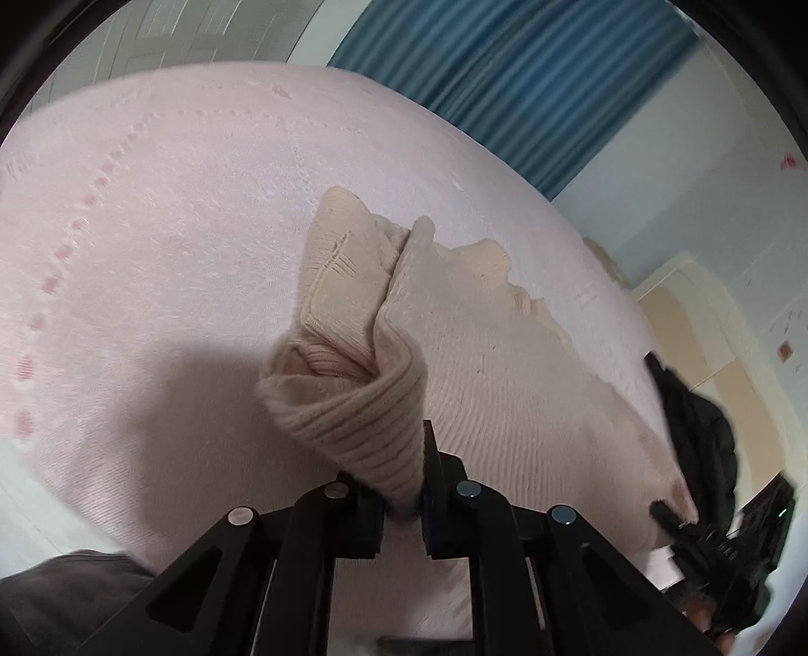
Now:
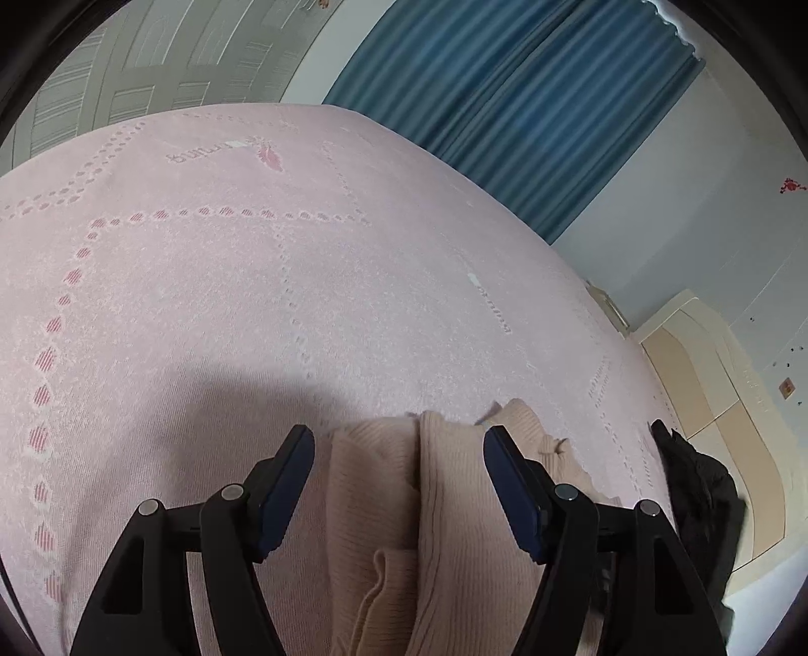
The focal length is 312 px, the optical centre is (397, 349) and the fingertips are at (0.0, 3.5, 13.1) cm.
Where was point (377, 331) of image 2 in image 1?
[367, 187]
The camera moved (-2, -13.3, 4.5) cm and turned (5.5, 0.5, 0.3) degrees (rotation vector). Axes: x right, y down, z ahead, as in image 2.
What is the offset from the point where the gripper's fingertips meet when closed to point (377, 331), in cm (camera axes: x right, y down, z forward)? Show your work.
In image 1: (367, 187)
Lens distortion: too large to triangulate
Depth ~ 27.4 cm
Right of the camera = (x - centre x) * depth / focal length = (377 - 397) * 27.4 / 312 = -1.8 cm
Down from the camera = (y - centre y) * depth / focal length = (331 - 349) * 27.4 / 312 = -1.6 cm
From the fingertips = (right, down, depth) - fingertips = (-1.8, -1.6, 27.4) - (0.0, 3.5, 13.1) = (-1.8, -5.1, 14.3) cm
Between the fingers? no
